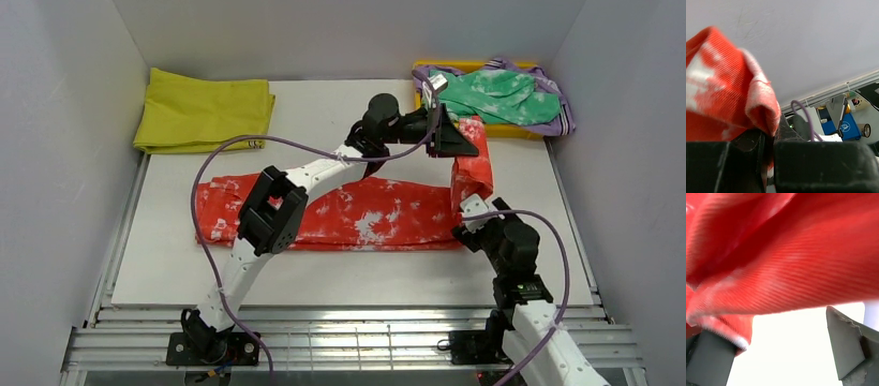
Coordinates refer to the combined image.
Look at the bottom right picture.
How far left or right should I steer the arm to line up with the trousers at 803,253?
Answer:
1.2 centimeters to the right
